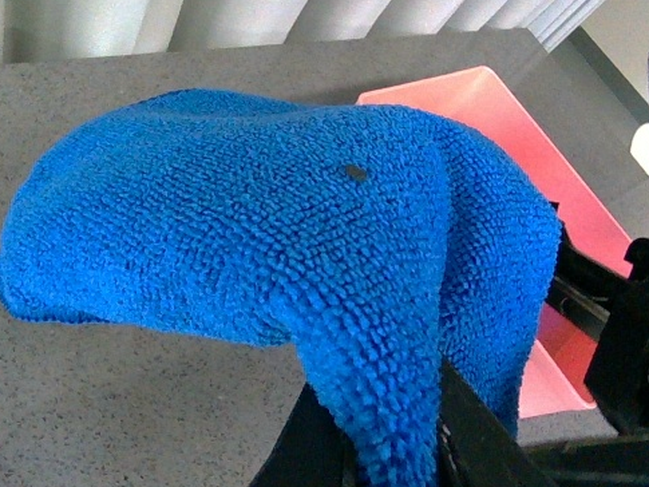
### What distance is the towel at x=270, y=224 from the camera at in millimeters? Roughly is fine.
83 mm.

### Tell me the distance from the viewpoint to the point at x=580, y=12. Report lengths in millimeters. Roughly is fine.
995 mm.

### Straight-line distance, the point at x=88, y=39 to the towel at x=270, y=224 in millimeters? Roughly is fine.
487 mm.

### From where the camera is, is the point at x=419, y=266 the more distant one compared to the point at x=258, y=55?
No.

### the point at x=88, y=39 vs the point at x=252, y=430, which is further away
The point at x=88, y=39.

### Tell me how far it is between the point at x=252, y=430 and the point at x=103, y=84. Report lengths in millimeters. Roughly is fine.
333 mm.

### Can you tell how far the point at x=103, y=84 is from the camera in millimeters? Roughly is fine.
485 mm.

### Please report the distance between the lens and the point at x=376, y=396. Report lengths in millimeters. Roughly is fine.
69 mm.

